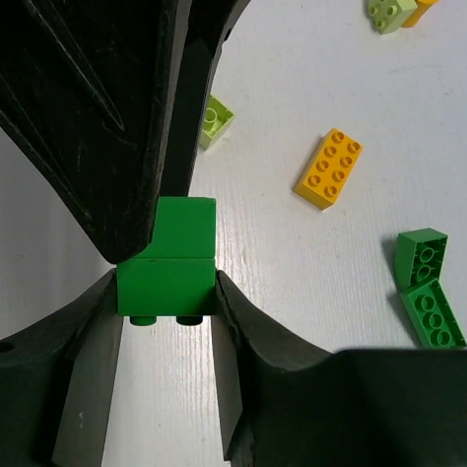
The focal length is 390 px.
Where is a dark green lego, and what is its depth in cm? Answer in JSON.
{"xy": [167, 280], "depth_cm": 12.5}
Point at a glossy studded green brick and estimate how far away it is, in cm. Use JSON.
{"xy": [426, 303], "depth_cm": 31.7}
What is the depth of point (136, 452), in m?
0.270
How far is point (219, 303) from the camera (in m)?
0.117
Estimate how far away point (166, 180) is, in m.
0.153
